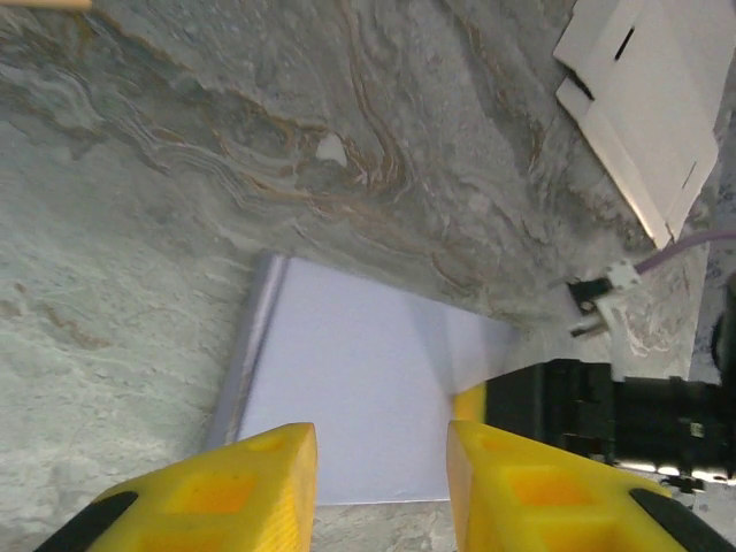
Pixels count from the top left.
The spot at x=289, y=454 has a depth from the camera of 2.9 inches.
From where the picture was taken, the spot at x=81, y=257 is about 8.3 inches away.
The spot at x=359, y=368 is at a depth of 11.1 inches.
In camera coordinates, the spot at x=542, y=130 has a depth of 15.2 inches.
